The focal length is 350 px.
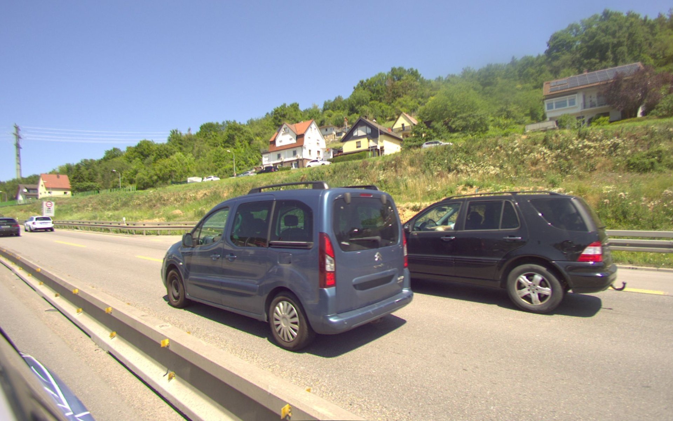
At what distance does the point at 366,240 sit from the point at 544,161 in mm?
30795

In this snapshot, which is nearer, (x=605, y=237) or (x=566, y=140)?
(x=605, y=237)

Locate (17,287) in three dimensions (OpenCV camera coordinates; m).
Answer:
(-6.66, 1.62, 7.43)

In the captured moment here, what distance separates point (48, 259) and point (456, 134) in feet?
175

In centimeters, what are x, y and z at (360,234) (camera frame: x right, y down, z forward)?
(27, 22, 324)

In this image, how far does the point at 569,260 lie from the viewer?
4.90 m

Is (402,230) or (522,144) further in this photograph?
(522,144)

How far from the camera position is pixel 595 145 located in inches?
1075

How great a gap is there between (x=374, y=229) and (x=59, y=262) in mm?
12467

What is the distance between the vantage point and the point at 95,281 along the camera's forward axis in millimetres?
8016

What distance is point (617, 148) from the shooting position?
26913mm

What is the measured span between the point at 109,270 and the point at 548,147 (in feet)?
106

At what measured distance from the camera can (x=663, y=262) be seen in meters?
4.32

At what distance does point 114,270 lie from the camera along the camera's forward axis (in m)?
9.56

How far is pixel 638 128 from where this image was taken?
2874 cm

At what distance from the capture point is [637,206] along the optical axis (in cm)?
450

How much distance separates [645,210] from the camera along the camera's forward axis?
4437 millimetres

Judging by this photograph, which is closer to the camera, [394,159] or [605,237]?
[605,237]

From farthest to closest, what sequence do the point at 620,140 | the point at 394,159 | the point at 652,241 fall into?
the point at 394,159 > the point at 620,140 > the point at 652,241

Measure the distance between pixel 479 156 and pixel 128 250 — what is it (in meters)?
28.0

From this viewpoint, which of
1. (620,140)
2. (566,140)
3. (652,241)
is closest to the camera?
(652,241)

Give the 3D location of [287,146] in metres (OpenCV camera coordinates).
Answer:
(-9.81, -13.75, 78.48)

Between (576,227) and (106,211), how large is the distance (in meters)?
79.3
